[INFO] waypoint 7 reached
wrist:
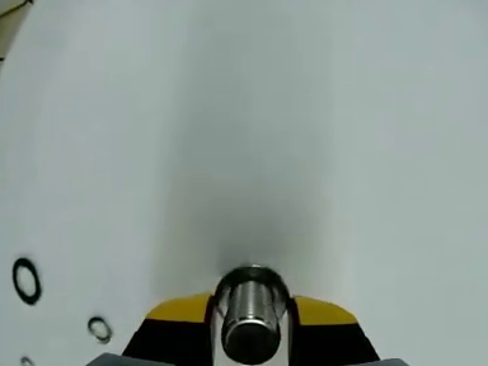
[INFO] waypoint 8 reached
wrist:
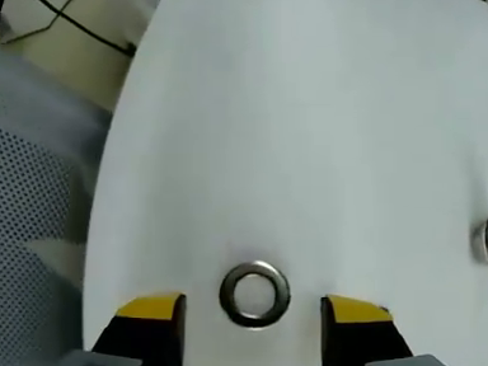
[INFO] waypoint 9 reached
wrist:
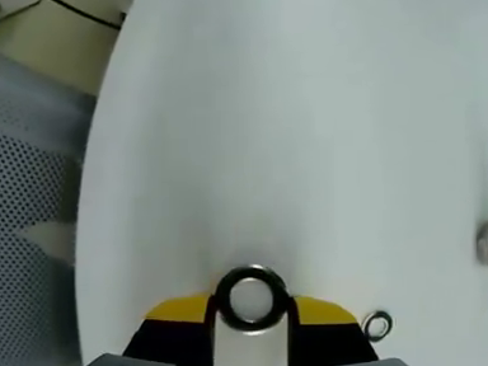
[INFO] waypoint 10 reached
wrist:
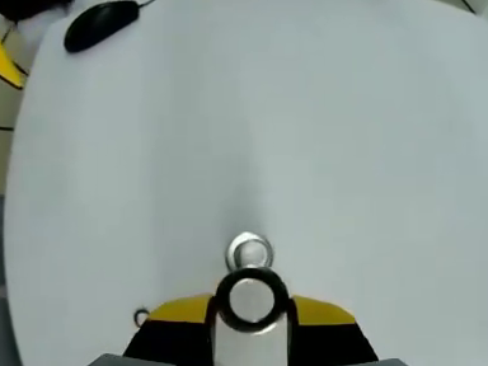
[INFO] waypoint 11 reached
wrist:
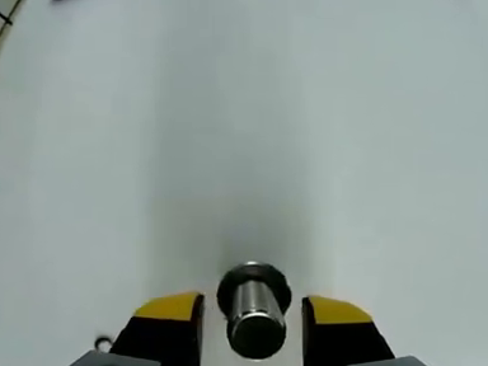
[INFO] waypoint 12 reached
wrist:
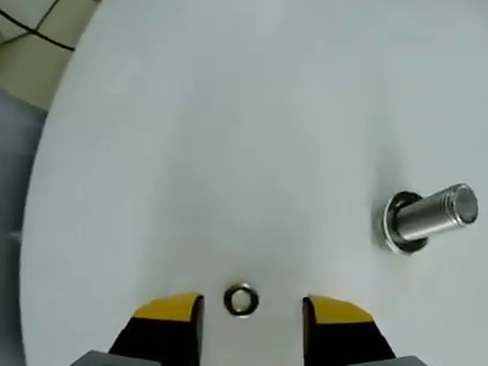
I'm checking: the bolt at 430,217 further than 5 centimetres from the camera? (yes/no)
Yes.
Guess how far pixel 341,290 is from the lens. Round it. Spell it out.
Fourteen centimetres.
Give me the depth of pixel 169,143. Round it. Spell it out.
Seventeen centimetres.
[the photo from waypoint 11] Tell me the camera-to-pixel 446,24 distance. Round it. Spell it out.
Seventeen centimetres.
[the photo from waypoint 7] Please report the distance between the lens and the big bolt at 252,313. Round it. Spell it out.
Eight centimetres.
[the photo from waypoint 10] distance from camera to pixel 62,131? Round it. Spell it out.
Twenty-four centimetres.
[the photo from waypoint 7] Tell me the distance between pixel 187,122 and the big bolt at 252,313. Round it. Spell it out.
Eleven centimetres.
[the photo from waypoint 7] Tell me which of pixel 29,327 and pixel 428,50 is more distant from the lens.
Pixel 428,50.
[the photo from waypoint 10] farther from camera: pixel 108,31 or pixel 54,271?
Pixel 108,31.
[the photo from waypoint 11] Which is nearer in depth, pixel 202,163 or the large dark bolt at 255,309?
The large dark bolt at 255,309.
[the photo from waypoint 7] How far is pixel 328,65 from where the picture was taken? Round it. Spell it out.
Sixteen centimetres.
